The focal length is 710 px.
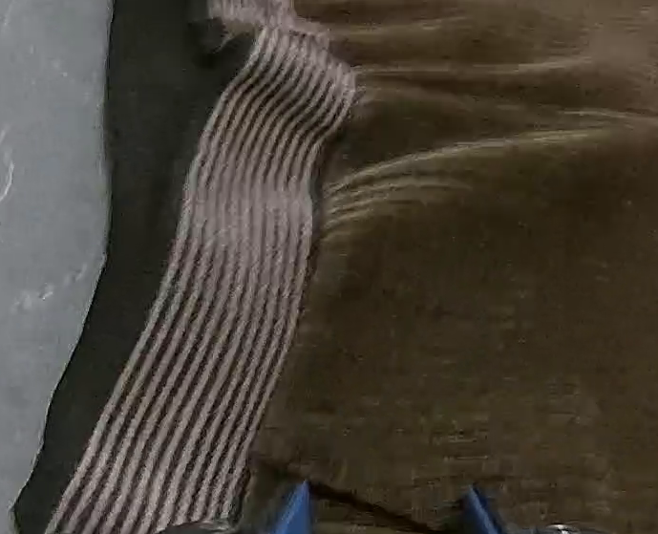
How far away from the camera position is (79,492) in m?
0.12

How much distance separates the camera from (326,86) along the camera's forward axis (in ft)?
0.67

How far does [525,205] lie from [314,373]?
0.276 feet

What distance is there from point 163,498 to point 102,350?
0.03m

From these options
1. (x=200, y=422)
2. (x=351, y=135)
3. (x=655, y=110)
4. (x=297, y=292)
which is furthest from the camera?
(x=655, y=110)

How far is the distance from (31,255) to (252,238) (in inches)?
2.44

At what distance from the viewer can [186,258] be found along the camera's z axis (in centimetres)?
15.5

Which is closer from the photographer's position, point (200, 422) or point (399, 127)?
point (200, 422)

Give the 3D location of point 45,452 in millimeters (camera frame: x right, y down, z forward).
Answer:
(-57, 35, 131)

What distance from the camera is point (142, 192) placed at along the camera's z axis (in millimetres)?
172

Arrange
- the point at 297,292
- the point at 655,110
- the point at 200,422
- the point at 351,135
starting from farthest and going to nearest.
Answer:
1. the point at 655,110
2. the point at 351,135
3. the point at 297,292
4. the point at 200,422

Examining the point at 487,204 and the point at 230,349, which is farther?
the point at 487,204

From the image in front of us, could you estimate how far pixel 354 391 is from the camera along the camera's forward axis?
0.17 metres

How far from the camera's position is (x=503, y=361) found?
7.31 inches

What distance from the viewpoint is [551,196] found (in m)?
0.21

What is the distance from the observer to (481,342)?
186mm

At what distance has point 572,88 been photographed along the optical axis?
9.91 inches

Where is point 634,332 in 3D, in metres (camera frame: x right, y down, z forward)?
(0.093, 0.019, 0.204)

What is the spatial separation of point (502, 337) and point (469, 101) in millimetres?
85

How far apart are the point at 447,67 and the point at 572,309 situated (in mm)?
95

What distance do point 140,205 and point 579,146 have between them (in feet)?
0.45

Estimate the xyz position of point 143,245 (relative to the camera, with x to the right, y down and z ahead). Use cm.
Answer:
(-4.2, -0.5, 15.9)

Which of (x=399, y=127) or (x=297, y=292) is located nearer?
(x=297, y=292)
